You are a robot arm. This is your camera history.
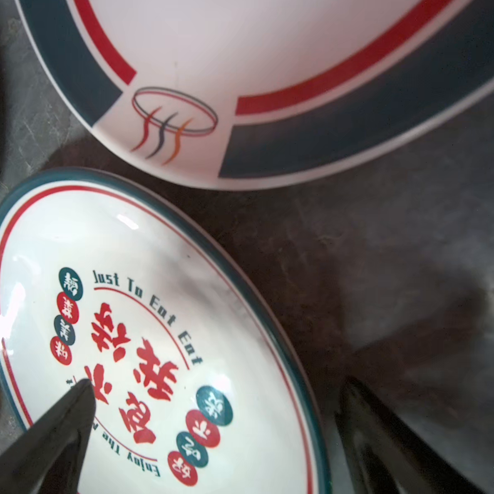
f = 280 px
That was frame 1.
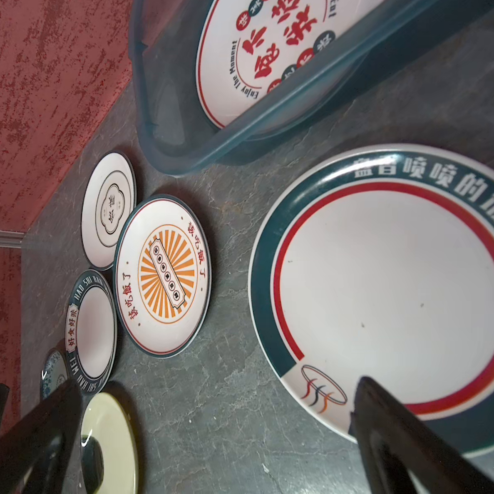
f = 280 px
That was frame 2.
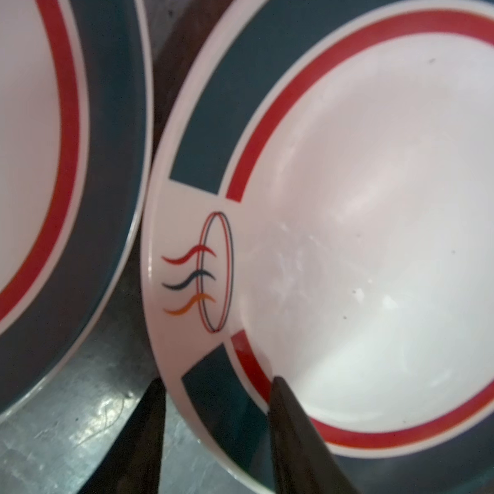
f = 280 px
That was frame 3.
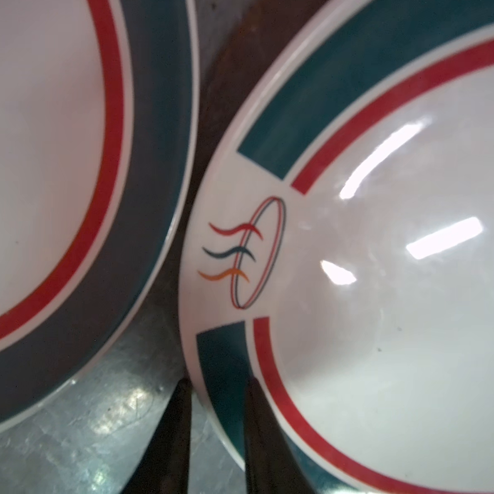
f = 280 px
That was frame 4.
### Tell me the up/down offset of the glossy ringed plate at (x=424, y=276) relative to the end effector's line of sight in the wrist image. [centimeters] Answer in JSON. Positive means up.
{"up_cm": 3.8}

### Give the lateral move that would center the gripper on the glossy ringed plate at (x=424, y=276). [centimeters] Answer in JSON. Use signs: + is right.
{"right_cm": 6.8}

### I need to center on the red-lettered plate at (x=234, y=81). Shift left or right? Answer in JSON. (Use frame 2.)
{"value": "right"}

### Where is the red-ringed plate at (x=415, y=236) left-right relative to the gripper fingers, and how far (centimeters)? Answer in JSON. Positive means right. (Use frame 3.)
{"right_cm": 7.4}

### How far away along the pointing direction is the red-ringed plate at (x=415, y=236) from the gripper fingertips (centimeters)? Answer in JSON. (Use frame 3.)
{"value_cm": 2.7}

